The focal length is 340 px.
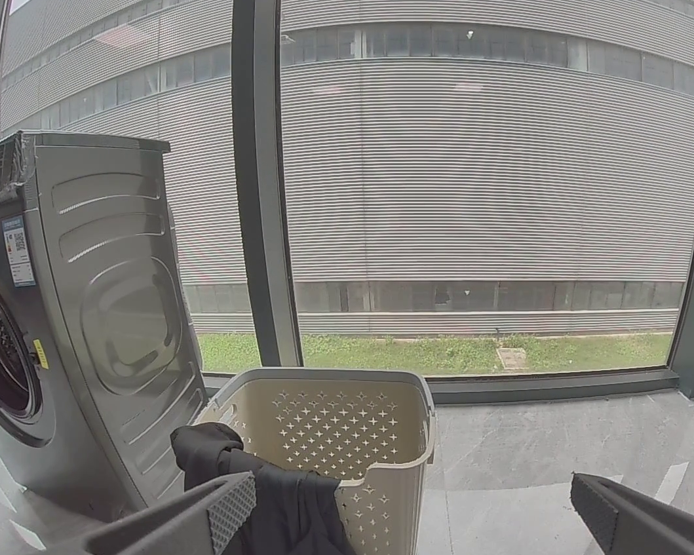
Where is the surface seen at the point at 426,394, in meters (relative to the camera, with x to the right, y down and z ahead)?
(0.132, 0.197, 0.544)

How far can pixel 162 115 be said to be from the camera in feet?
3.31

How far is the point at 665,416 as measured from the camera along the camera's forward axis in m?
0.77

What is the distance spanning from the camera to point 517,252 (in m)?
0.96

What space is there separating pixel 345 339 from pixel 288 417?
1.490 ft

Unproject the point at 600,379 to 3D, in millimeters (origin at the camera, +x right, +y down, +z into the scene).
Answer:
(890, 356, 967)

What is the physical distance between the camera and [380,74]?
88.2 centimetres

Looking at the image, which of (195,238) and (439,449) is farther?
(195,238)

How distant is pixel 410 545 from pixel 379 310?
70.5 centimetres

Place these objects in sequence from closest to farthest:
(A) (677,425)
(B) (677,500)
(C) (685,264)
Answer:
(B) (677,500) < (A) (677,425) < (C) (685,264)

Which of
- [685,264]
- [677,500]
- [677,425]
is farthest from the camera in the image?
[685,264]

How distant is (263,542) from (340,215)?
82.6cm

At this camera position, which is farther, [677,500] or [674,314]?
[674,314]

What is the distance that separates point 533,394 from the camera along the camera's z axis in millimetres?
994

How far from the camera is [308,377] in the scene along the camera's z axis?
66.5cm

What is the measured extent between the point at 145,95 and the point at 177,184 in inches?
13.16

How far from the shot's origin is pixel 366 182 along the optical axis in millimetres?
970

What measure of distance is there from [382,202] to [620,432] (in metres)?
1.01

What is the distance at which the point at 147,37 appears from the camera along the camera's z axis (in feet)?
3.13

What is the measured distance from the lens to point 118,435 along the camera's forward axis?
579 millimetres

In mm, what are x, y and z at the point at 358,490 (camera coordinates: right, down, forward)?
(9, 289, 414)

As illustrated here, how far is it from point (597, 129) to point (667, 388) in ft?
3.26

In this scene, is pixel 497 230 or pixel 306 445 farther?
pixel 497 230
